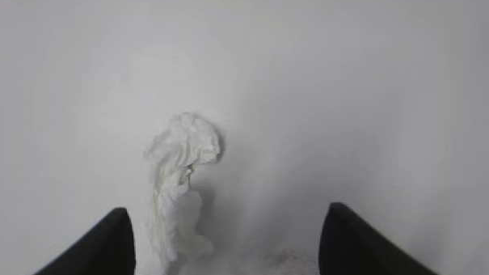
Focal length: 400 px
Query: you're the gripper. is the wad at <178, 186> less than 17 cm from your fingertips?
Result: yes
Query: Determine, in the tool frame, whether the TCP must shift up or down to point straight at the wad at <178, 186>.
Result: down
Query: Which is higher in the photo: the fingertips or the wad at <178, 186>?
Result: the wad at <178, 186>
